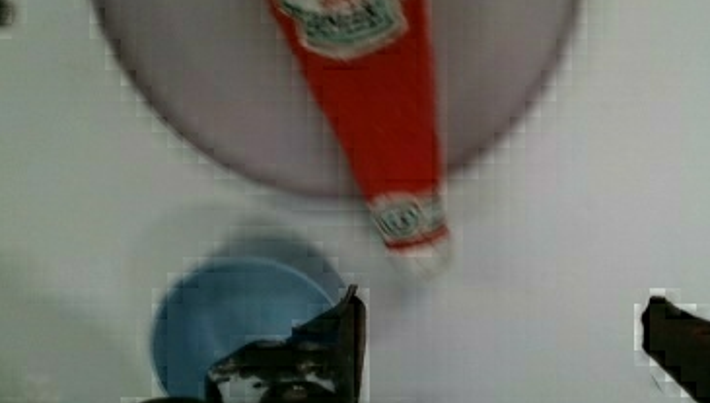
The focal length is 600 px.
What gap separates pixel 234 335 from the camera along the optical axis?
0.333 m

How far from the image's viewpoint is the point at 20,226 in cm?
33.9

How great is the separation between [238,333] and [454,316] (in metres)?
0.118

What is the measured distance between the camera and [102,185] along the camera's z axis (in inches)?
13.35

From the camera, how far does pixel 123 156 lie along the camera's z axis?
1.119 feet

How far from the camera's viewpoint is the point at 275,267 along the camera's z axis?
32.2 cm

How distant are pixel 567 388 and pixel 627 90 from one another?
16.5 centimetres

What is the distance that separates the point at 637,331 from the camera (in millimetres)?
309

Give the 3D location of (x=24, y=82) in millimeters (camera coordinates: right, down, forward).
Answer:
(-188, -68, 356)

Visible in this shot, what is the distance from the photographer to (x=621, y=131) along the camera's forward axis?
1.070ft

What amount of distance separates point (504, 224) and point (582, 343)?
0.073 metres

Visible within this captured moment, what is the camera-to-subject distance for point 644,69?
32.9 centimetres

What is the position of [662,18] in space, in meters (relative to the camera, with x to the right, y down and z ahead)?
(0.171, -0.102, 0.328)

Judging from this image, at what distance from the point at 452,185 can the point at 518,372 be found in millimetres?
105

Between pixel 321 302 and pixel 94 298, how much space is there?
0.398 ft

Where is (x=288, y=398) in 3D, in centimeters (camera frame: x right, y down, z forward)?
(-1.1, 3.3, 10.1)

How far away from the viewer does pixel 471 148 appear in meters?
0.327

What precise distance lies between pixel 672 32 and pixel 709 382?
0.830 ft
